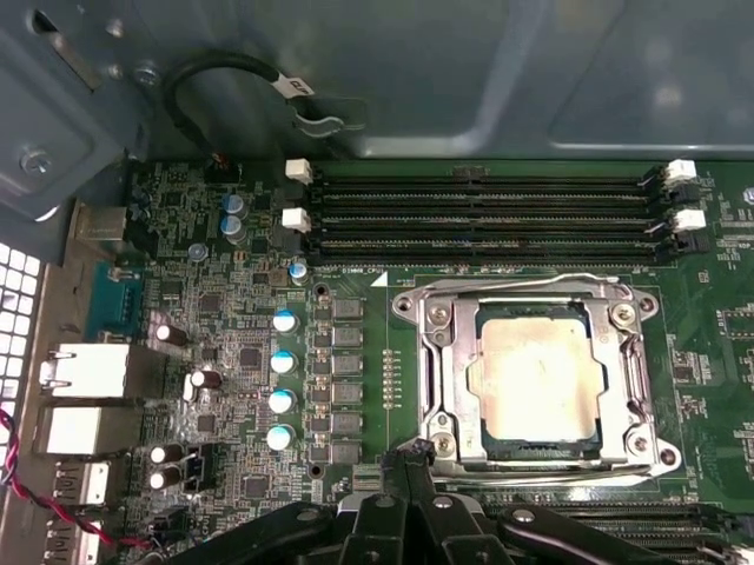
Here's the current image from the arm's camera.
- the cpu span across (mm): 49
